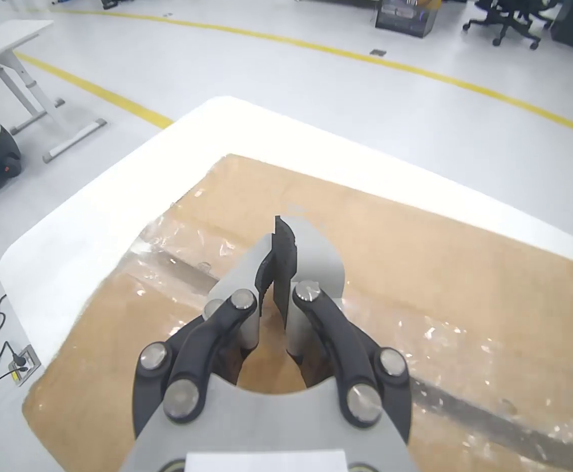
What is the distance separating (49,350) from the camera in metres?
0.289

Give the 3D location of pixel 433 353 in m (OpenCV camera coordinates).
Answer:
(0.075, 0.060, 0.120)

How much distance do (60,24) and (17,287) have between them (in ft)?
16.192

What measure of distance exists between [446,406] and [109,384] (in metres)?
0.177

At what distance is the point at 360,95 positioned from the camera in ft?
5.370

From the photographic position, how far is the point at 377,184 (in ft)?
1.350

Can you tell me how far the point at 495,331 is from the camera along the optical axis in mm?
126

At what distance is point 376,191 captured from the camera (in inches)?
15.90

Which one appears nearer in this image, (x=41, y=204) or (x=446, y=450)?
(x=446, y=450)

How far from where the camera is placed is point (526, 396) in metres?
0.106

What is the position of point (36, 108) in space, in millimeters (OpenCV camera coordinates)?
(-1941, -991, 1656)

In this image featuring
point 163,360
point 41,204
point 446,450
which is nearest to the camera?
point 163,360

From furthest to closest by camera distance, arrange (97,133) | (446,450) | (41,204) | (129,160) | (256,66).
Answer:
(256,66) > (97,133) > (41,204) > (129,160) > (446,450)

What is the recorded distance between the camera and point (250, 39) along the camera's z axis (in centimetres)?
222.6

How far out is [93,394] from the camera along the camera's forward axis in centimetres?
12.6

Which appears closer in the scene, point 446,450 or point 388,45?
point 446,450

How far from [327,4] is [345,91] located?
1.986m

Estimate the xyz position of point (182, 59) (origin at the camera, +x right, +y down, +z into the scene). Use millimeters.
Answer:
(-937, -1589, 2056)

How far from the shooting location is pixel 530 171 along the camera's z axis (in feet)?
4.079

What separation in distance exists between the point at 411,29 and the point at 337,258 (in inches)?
118.60

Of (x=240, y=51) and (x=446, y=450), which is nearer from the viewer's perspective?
(x=446, y=450)

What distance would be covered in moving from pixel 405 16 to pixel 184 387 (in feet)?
10.118

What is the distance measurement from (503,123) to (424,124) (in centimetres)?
52.5
